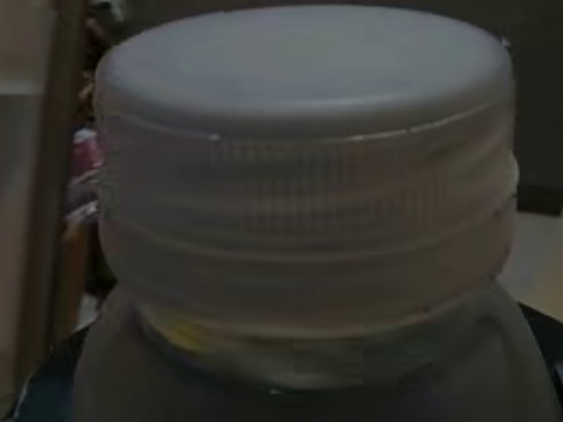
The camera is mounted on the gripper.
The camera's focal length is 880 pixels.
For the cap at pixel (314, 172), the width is 1.3 in.
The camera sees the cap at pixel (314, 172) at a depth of 2.4 in.
